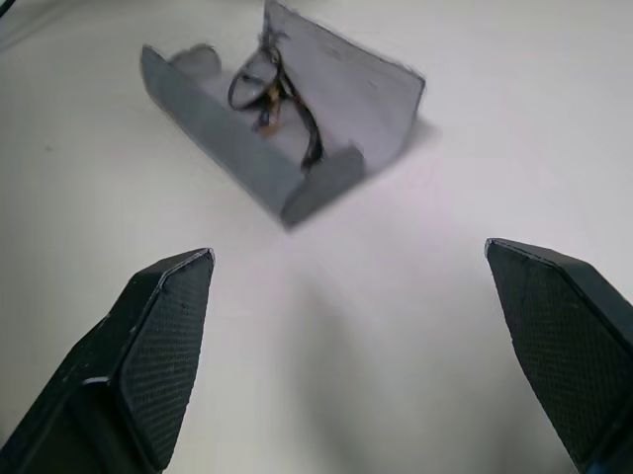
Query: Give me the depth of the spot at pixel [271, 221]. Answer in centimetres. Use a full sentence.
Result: Relative to the camera, the spot at pixel [271, 221] sits at a depth of 21.0 cm.
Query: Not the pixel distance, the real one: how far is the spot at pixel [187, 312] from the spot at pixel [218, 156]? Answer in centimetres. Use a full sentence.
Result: Taking depth into account, the spot at pixel [187, 312] and the spot at pixel [218, 156] are 15.1 cm apart.
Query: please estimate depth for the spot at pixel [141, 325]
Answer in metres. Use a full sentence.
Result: Along the camera's viewing axis, the spot at pixel [141, 325] is 0.062 m out.
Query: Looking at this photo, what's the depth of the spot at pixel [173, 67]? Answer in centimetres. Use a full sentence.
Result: Along the camera's viewing axis, the spot at pixel [173, 67] is 23.7 cm out.
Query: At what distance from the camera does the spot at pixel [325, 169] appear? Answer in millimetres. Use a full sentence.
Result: From where the picture was taken, the spot at pixel [325, 169] is about 203 mm away.
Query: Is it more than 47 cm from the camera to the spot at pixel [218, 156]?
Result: no
